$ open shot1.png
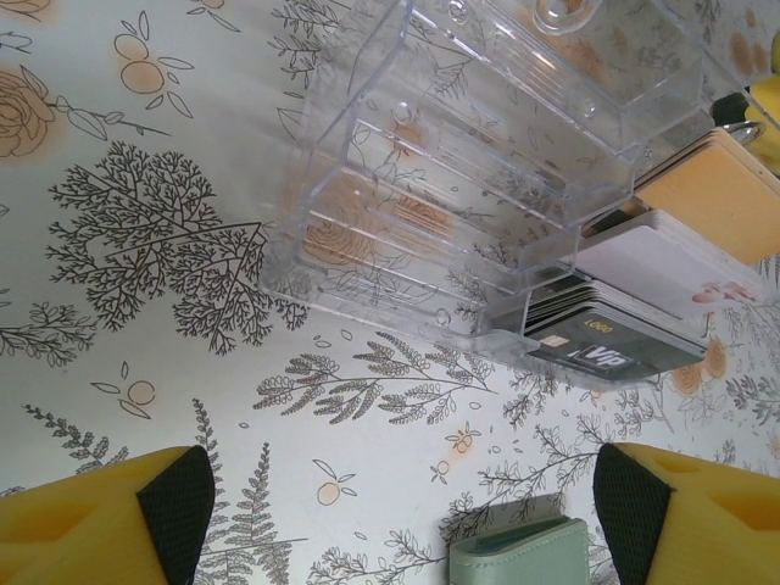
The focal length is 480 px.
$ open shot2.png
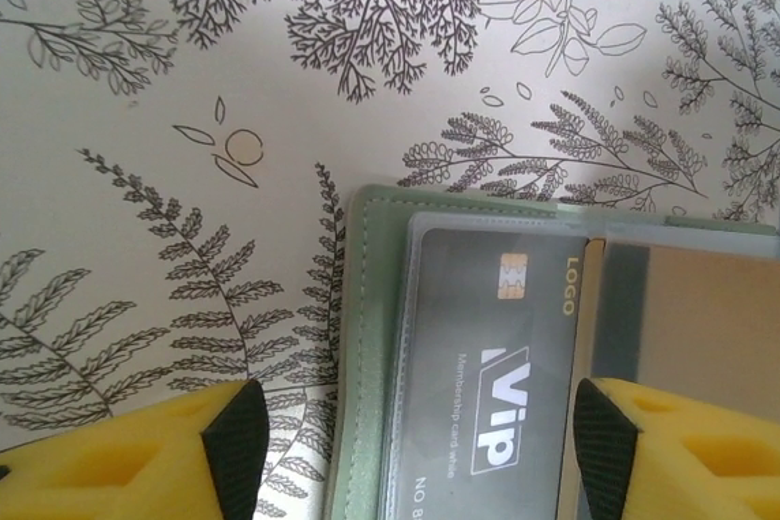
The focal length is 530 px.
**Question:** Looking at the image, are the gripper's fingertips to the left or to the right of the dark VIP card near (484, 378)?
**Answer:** Left

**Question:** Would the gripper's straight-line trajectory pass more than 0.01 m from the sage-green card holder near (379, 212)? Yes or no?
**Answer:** Yes

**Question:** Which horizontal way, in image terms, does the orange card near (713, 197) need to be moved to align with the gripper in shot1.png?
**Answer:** Left

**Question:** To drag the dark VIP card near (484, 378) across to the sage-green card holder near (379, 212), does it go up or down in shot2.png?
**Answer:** Up

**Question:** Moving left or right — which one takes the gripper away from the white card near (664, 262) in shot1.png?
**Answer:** Left

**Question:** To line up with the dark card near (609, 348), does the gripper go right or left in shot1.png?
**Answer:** Right

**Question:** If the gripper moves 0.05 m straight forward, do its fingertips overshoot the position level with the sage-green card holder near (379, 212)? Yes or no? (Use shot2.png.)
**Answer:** Yes

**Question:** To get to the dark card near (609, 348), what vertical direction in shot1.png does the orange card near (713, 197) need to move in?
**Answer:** Down

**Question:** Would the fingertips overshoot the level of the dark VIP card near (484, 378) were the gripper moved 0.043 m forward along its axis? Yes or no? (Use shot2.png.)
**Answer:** Yes

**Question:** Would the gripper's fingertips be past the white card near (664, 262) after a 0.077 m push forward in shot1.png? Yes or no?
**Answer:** No

